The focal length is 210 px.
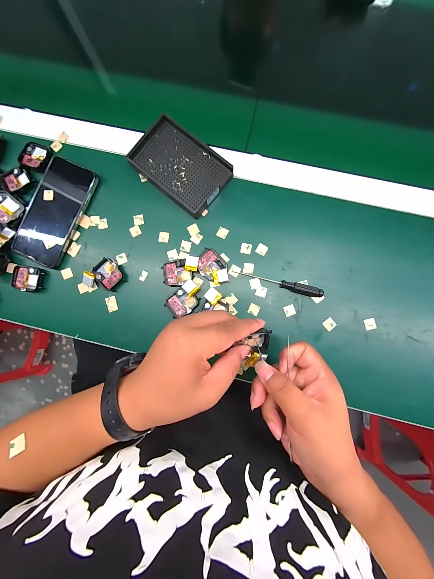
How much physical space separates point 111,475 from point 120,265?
252 mm

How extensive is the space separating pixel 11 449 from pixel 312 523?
0.948 ft

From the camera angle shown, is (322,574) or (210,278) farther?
(210,278)

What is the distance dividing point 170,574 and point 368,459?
1.195 metres

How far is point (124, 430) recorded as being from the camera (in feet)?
0.620

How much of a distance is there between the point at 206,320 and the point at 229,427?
160mm

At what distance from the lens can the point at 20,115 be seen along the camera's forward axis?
1.185 feet

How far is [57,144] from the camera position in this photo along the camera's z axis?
34.8cm

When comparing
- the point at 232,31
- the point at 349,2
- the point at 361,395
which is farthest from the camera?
the point at 232,31

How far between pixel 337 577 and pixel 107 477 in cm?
19.3

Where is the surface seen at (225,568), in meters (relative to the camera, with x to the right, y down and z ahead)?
(0.006, 0.188, 0.143)

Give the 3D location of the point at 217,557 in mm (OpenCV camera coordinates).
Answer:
(0, 186, 147)

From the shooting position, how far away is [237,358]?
21.5 cm

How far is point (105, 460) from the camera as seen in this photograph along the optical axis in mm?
203

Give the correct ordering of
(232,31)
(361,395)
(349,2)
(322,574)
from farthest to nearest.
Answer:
(232,31) → (349,2) → (361,395) → (322,574)

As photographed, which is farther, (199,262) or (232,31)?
(232,31)

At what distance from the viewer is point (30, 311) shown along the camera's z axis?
13.36 inches

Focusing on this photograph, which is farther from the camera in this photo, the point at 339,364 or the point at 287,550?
the point at 339,364

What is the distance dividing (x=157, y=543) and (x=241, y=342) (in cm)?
15.8

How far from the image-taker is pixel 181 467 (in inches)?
7.99

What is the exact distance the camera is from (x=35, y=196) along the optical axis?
0.332 metres

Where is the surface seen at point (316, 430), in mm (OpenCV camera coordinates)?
(86, 123, 185)

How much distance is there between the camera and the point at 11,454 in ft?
0.672
